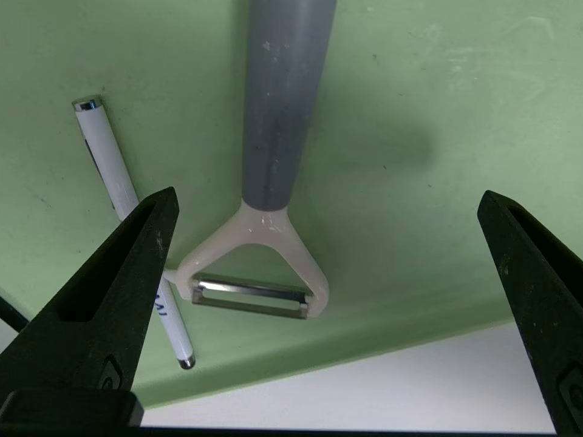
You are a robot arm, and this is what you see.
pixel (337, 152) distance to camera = 14.3 cm
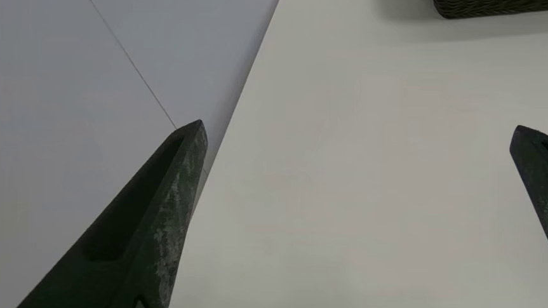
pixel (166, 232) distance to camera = 9.4 cm
